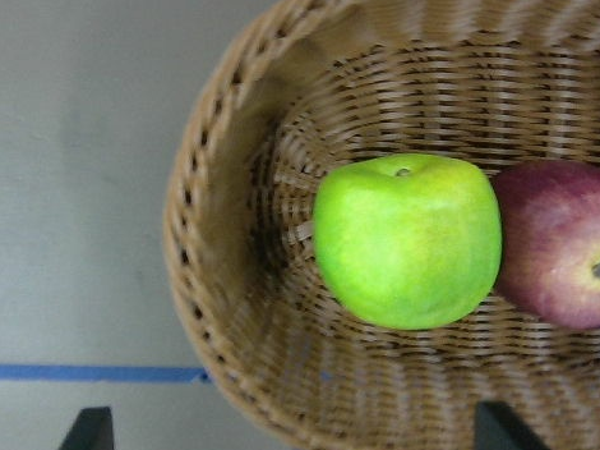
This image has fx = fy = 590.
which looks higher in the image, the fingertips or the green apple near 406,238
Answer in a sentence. In the image, the green apple near 406,238 appears higher than the fingertips.
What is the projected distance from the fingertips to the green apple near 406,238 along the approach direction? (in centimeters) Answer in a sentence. Looking down the gripper's axis, the fingertips are behind the green apple near 406,238 by 7.9 centimeters.
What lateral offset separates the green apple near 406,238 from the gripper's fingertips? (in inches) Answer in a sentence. The left/right gap between the gripper fingers and the green apple near 406,238 measures 2.0 inches to the right.
